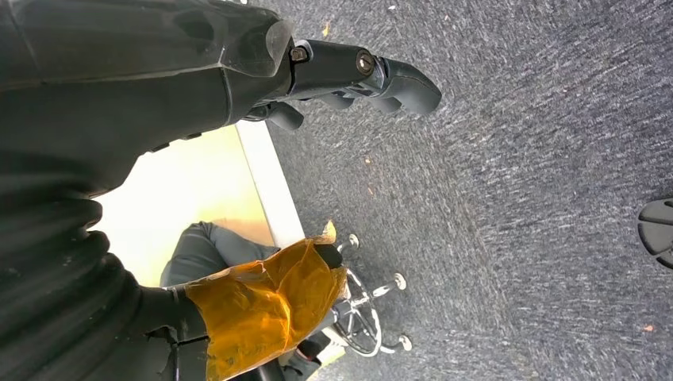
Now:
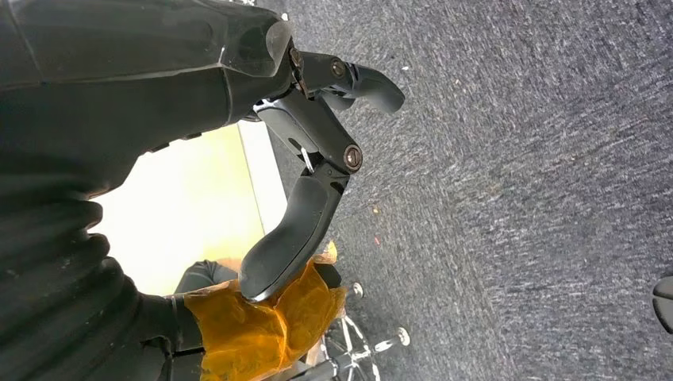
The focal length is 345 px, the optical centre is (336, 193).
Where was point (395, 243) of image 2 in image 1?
[388, 191]
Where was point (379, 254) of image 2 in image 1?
[373, 204]
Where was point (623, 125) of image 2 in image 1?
[617, 51]
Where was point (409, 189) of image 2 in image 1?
[401, 136]
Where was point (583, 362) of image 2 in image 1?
[570, 289]
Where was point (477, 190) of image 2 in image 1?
[468, 131]
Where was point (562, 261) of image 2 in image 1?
[552, 195]
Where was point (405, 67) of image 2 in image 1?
[391, 7]
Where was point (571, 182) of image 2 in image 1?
[562, 116]
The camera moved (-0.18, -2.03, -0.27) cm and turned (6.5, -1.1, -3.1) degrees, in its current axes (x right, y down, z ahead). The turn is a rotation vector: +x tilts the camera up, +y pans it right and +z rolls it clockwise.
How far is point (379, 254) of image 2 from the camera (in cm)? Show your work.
In image 1: (373, 204)
Lens distortion: small
Without the rotation = (373, 204) rotated by (-6.5, 1.1, 3.1) degrees = (378, 246)
Parallax in y = 246 - 254 = -8 px, too small to triangulate
Depth by eye ~ 81.5 cm
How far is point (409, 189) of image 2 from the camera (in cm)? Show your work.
In image 1: (401, 136)
Lens distortion: small
Without the rotation = (401, 136) rotated by (-6.5, 1.1, 3.1) degrees = (409, 179)
Parallax in y = 179 - 189 = -10 px
Pixels from centre = 179 - 193 = -14 px
Depth = (focal length * move down - pixels from centre * move ahead) / parallax = (345 * (-2.03) - (-14) * (-0.27)) / (-10) = (-700.35 - 3.78) / (-10) = -704.13 / (-10) = 70.4 cm
